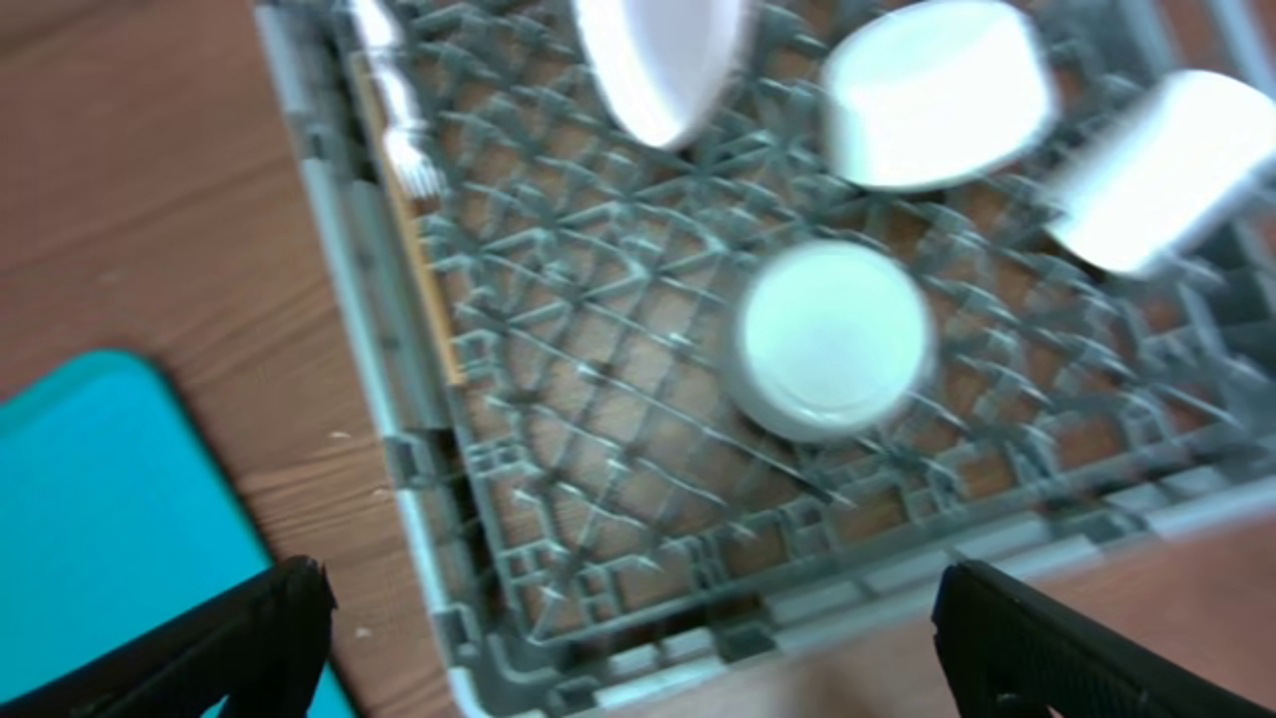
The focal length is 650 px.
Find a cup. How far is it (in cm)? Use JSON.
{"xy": [1169, 162], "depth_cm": 35.5}
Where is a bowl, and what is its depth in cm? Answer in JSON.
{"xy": [834, 342], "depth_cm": 33.3}
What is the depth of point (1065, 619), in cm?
7.2
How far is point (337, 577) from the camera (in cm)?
44.0
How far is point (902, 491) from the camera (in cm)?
40.6
